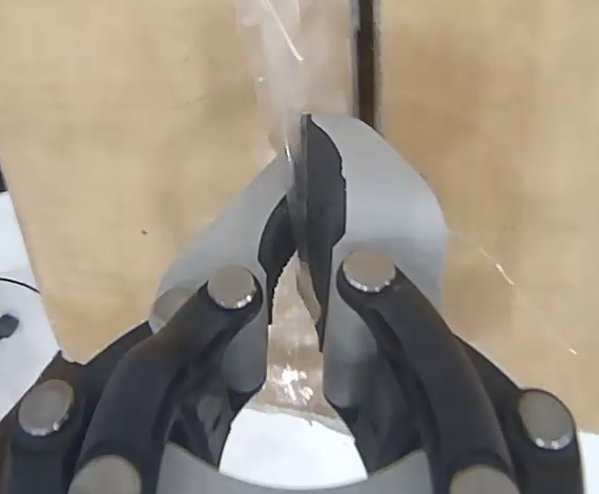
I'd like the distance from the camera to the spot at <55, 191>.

16.9 centimetres

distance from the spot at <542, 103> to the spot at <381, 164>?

4.7 centimetres

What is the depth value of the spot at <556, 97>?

11.3 centimetres

